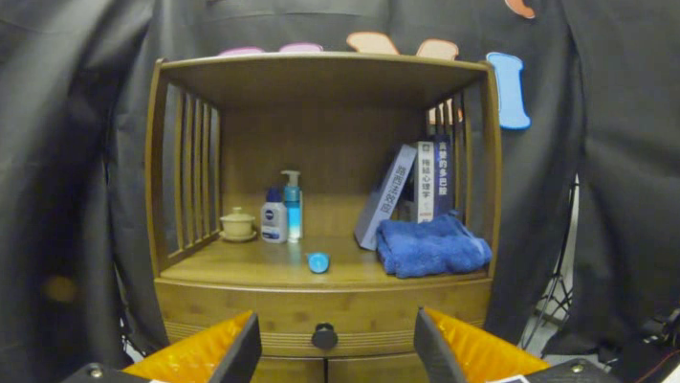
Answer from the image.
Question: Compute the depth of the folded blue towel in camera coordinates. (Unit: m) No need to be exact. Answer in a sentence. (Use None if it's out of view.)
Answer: The distance between the lens and the folded blue towel is 0.45 meters.

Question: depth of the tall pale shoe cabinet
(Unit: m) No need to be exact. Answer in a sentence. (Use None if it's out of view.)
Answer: None

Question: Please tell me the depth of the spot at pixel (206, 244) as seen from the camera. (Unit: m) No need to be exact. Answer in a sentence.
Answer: The camera's distance to the spot at pixel (206, 244) comes out to 0.63 meters.

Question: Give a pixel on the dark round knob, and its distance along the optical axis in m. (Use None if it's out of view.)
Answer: (324, 336), 0.39 meters

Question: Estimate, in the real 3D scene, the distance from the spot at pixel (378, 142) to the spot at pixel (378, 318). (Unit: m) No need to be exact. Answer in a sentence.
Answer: The straight-line distance between the spot at pixel (378, 142) and the spot at pixel (378, 318) is 0.52 meters.

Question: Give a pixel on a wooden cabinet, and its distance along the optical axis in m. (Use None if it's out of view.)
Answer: (322, 223), 0.80 meters

